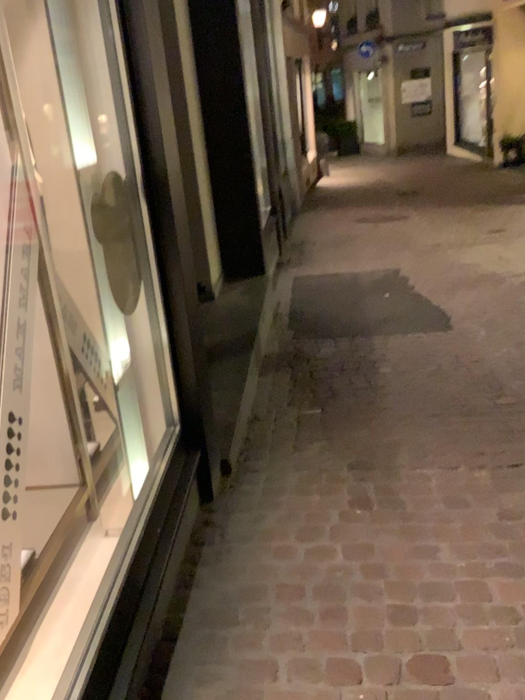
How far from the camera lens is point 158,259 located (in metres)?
2.49

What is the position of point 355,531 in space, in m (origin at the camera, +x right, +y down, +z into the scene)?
(0.30, 0.59, 2.52)

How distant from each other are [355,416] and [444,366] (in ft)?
2.68

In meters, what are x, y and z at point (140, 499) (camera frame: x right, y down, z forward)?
(-0.34, 0.42, 2.15)

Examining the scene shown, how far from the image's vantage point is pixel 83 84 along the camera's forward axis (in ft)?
7.52

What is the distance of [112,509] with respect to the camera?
281cm

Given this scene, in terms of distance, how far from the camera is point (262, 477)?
296 centimetres

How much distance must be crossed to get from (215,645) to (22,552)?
1.87 ft

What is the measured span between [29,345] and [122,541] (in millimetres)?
859

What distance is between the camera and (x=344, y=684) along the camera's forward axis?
1.87 m

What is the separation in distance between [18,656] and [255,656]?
2.01 ft

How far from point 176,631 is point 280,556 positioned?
0.43m

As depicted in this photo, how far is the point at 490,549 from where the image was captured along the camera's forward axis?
2366 mm

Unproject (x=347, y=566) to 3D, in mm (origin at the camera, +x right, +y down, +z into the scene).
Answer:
(255, 646, 2332)

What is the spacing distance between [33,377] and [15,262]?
40cm

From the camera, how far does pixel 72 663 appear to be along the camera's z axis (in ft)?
5.28

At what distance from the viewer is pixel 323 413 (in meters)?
3.57

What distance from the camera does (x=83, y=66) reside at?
7.45ft
